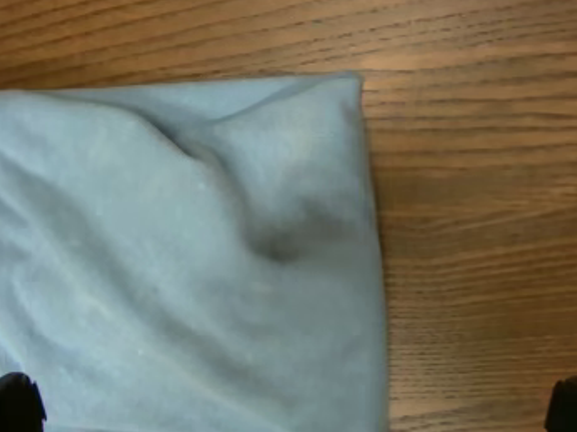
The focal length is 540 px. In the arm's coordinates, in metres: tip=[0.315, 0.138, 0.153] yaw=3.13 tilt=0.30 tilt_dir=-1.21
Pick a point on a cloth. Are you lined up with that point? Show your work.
Cloth: pixel (134, 257)
Where the gripper would land: (334, 231)
Gap right in the image ≈ -0.096 m
Gap up in the image ≈ -0.015 m
Image right, in the arm's axes = (cos(yaw), sin(yaw)) = (cos(3.13), sin(3.13)) = (-1.000, 0.012)
Image up, in the arm's axes = (-sin(yaw), cos(yaw)) = (-0.012, -1.000)
Move = gap right × image right + gap up × image up = -0.096 × (-1.000, 0.012) + (-0.015) × (-0.012, -1.000) = (0.096, 0.014) m
New position = tip + move = (0.315, 0.138) + (0.096, 0.014) = (0.411, 0.152) m
Length of the move = √(0.096² + 0.014²) = 0.097 m
Lined up (within 0.02 m)? 0.097 ≥ 0.02, so no
